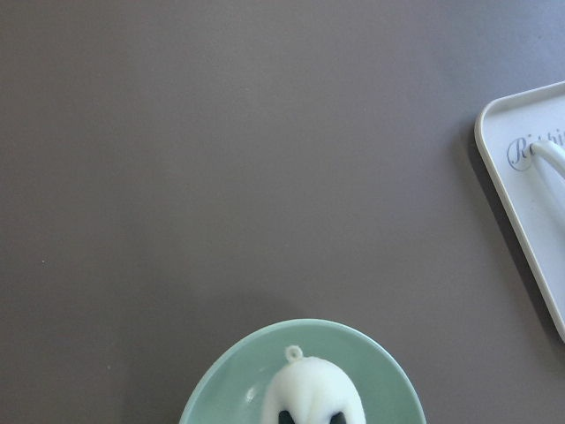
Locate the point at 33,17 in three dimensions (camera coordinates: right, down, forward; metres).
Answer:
(-0.170, -0.135, 0.278)

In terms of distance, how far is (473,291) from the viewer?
30.8cm

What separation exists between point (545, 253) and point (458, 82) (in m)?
0.16

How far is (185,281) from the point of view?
0.26 metres

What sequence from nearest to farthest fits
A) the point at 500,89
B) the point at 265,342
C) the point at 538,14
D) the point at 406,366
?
the point at 265,342 < the point at 406,366 < the point at 500,89 < the point at 538,14

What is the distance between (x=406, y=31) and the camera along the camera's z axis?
1.144 ft

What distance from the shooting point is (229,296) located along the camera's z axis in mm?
266

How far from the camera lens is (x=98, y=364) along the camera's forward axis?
24.1cm

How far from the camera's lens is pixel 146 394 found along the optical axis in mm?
243

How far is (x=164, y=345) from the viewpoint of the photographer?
9.89 inches

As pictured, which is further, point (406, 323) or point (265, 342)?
point (406, 323)

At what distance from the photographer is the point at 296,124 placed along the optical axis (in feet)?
1.00

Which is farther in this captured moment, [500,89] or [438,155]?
[500,89]

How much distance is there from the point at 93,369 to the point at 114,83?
18.5 cm

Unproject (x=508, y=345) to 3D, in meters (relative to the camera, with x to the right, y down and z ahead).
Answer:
(0.168, 0.098, 0.304)

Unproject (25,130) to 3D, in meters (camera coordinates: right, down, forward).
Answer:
(-0.164, -0.054, 0.261)

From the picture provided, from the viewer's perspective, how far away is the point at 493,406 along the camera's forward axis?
29.1 cm

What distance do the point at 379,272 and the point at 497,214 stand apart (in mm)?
116

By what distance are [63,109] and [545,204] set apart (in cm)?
37.2

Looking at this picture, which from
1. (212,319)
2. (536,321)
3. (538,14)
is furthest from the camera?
(538,14)

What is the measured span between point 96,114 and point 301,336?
19.5 centimetres

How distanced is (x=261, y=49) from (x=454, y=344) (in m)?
0.26

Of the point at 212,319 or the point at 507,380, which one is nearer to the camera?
the point at 212,319
